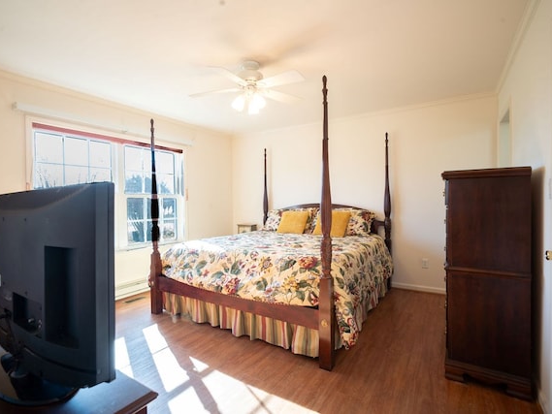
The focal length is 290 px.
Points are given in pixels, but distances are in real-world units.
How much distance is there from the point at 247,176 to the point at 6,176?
3.23m

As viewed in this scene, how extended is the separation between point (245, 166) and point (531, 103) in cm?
389

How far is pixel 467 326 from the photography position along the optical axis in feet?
6.18

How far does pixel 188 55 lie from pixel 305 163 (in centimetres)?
253

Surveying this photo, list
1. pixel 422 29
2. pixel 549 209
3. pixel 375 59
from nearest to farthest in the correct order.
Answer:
pixel 549 209 < pixel 422 29 < pixel 375 59

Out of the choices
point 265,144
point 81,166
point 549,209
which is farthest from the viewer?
point 265,144

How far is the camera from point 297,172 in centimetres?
462

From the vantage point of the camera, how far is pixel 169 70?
2618 millimetres

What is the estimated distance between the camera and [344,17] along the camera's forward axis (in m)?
1.93

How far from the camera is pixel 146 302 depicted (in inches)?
131

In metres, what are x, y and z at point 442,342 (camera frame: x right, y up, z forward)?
(1.33, -1.09, 2.40)

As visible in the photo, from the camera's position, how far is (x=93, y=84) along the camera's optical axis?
2.91 meters

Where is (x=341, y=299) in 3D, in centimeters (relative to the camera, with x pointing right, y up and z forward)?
(46, -64, 207)

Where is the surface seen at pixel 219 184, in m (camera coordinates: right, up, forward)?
(-0.97, 0.38, 5.00)

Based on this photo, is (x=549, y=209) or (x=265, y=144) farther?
(x=265, y=144)

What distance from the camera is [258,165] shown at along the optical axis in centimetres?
504

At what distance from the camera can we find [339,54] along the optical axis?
2393 millimetres

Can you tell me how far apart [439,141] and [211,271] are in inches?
121

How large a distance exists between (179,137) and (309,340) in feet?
10.9

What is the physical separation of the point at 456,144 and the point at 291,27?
2.57 meters

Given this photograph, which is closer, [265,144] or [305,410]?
[305,410]

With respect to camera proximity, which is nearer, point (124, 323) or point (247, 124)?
point (124, 323)

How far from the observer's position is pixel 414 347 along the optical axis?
2332 mm
